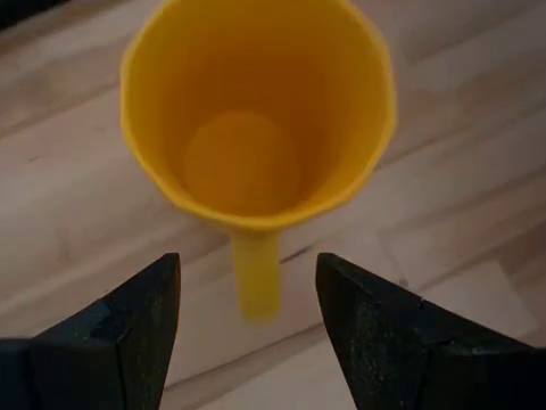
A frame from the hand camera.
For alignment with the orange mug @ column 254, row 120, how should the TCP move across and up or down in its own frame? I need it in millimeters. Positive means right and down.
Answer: (8, -32)
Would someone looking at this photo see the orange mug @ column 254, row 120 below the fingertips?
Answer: no
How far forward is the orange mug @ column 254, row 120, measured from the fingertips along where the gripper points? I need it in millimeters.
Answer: 111
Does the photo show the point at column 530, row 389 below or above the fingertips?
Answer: below
